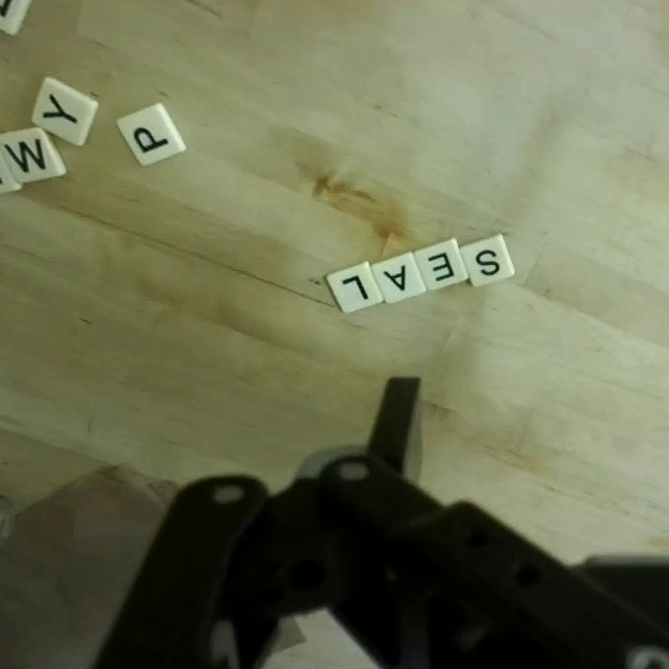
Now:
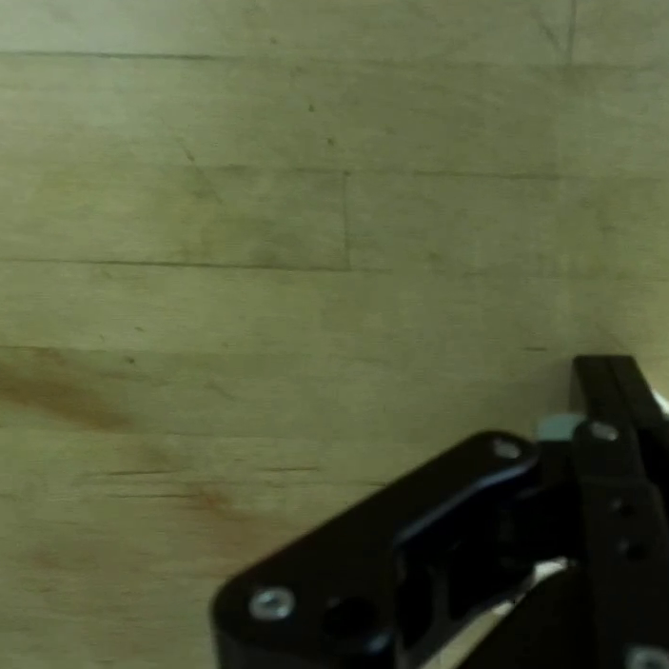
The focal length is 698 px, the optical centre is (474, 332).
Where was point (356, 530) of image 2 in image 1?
on the gripper
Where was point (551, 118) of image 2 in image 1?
out of view
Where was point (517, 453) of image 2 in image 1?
on the gripper
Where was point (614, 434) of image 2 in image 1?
on the gripper
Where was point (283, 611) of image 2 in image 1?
on the gripper
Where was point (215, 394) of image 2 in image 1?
out of view
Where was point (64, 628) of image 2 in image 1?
out of view
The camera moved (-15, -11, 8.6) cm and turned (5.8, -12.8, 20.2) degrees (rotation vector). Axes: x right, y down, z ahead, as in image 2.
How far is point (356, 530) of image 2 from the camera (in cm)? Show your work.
In image 1: it moves with the camera, so can't triangulate
Depth ≈ 9.9 cm
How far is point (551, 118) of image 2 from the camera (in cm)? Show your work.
In image 1: out of view, so can't triangulate
Depth ≈ 15.4 cm
